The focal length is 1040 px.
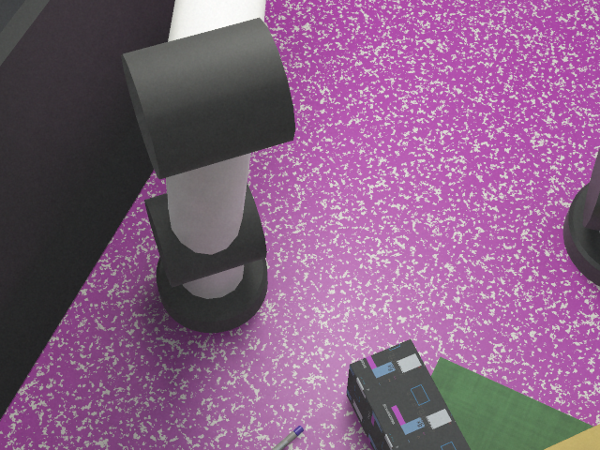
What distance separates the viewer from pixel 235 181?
817 millimetres

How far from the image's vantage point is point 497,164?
1214 mm

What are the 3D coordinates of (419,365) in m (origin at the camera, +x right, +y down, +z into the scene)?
(0.115, 0.134, 0.998)

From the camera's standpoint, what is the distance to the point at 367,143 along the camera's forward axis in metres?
1.228

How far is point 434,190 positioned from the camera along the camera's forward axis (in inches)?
47.03

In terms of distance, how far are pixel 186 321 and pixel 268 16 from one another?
17.60 inches

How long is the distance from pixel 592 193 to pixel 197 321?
0.430 meters

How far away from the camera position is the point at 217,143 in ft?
2.291

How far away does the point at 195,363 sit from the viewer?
1.084m

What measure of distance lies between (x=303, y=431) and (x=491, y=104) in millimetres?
472

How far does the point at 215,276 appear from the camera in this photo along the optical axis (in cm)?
104.3

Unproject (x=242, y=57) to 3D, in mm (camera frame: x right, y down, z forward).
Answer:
(-38, -110, 688)

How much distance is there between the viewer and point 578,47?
1.306 meters

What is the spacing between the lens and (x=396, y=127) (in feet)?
4.069

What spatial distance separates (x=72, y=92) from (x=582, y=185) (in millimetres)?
581

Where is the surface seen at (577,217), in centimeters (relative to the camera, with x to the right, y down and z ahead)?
(30.3, -0.8, 113.5)
